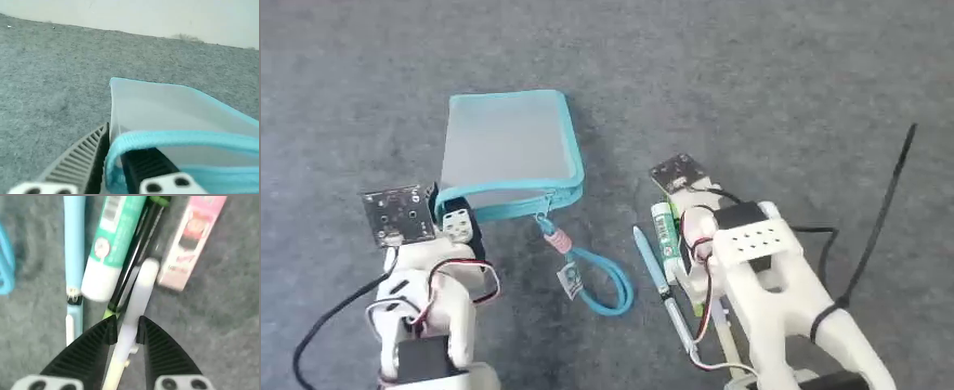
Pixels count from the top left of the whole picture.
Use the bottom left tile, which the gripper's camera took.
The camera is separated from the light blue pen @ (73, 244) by 10cm.
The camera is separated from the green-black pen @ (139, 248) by 10cm.
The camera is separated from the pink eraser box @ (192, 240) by 10cm.
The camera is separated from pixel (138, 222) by 10cm.
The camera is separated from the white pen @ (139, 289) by 11cm.
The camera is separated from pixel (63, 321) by 14cm.
